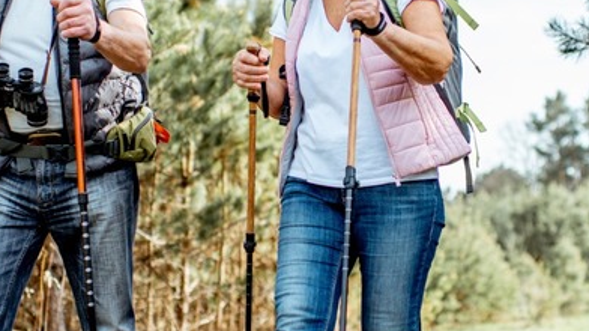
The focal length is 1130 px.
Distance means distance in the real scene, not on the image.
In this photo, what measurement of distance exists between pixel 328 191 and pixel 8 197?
46.4 inches

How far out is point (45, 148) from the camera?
3.99m

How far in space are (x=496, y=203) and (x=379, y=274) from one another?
158 feet

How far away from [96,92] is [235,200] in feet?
21.2

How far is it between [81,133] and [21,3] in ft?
1.97

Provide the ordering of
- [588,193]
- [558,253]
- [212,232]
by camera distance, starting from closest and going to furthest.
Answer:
[212,232], [558,253], [588,193]

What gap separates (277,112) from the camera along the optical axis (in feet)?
13.0

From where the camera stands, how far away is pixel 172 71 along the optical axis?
331 inches

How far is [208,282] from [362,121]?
26.9 feet

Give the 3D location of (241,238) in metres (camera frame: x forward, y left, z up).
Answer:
(12.08, 0.57, -0.78)

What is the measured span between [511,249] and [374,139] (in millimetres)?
37635

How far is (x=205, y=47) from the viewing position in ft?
30.1

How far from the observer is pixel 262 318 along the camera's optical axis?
44.8 ft

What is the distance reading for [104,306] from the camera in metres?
4.15

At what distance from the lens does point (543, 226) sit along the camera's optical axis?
49.6m

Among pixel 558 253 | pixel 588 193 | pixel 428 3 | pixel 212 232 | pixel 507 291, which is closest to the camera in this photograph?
pixel 428 3

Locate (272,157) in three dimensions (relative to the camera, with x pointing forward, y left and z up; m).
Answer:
(11.44, 0.22, 0.08)

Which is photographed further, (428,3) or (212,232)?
(212,232)

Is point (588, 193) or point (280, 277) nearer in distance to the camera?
point (280, 277)

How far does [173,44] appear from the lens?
8.10 meters

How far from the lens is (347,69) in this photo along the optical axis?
3672 millimetres

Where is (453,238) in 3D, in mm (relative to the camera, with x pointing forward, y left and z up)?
(30274, -4209, -1942)

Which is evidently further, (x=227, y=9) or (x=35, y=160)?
(x=227, y=9)
